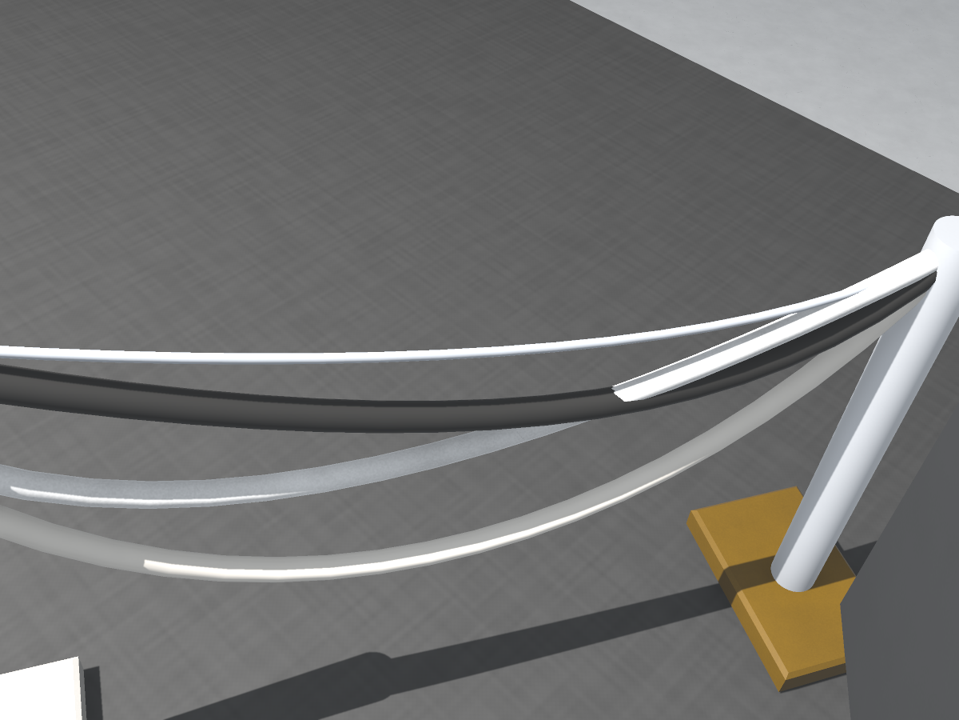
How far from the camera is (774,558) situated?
1.600 ft

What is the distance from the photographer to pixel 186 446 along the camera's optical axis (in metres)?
0.538

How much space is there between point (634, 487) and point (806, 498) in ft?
0.347

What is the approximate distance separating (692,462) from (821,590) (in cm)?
14.6

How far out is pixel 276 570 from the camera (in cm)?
35.5

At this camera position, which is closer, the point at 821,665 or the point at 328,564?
the point at 328,564

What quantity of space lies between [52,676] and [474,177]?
431 millimetres

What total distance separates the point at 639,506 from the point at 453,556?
177mm

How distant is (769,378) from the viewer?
1.981ft

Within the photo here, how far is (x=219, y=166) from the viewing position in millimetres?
714

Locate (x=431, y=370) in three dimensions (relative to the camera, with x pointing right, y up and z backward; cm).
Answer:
(-2.7, -0.6, -59.0)

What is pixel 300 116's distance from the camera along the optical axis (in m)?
0.764

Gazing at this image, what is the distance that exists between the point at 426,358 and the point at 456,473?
9.47 inches

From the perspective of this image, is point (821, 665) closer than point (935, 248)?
No

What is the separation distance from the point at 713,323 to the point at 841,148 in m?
0.511

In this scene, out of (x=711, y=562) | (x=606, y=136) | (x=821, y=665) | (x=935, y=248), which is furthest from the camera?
(x=606, y=136)

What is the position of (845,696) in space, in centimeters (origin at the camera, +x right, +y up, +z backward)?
(16.4, -15.1, -46.4)

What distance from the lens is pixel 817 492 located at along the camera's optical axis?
44.0 centimetres

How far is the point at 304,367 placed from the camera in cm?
58.4

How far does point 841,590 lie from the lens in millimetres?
486

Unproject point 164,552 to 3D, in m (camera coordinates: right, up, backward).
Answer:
(-0.102, -0.062, -0.334)

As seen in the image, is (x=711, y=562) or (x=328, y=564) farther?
(x=711, y=562)

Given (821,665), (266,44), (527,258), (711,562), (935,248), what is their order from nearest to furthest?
1. (935,248)
2. (821,665)
3. (711,562)
4. (527,258)
5. (266,44)
